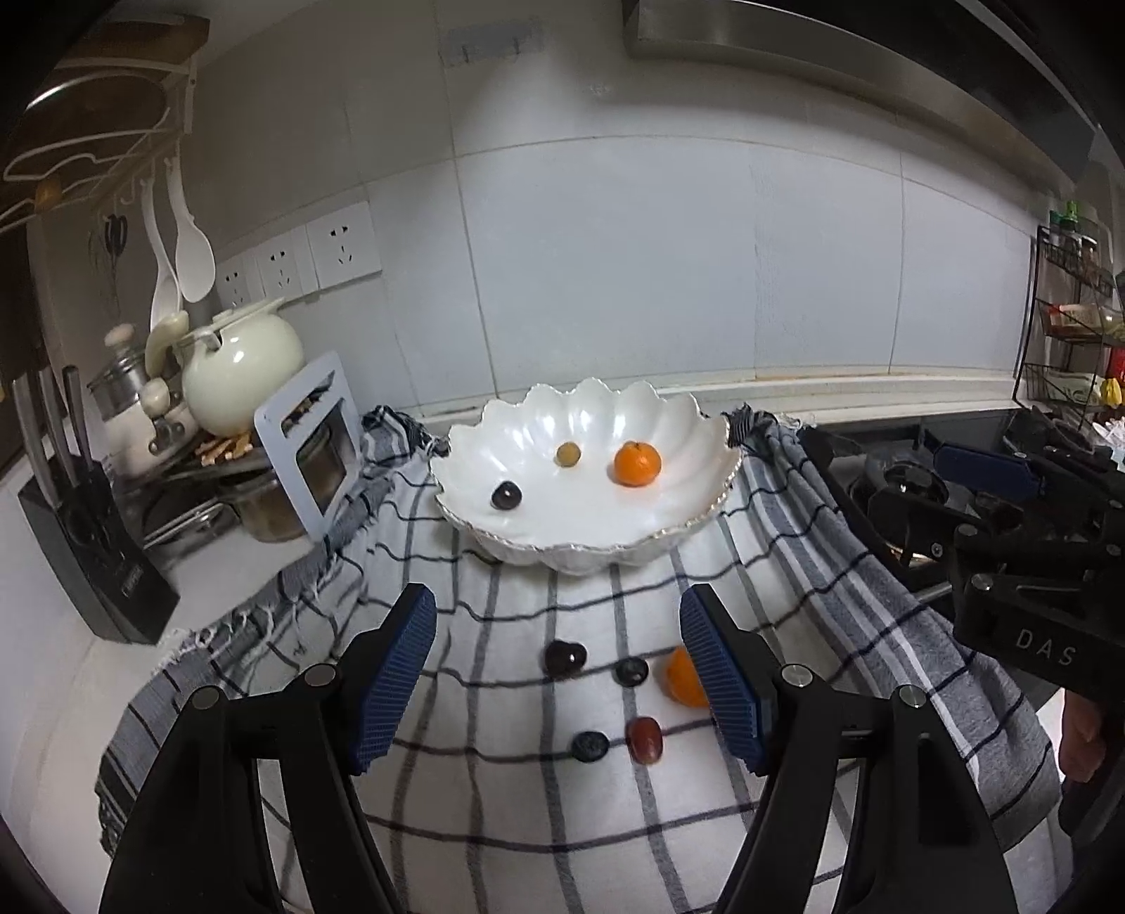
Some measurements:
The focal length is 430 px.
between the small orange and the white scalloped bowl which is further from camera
The white scalloped bowl.

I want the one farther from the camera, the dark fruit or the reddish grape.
The dark fruit.

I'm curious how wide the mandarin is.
4.8 cm.

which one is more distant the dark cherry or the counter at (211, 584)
The counter.

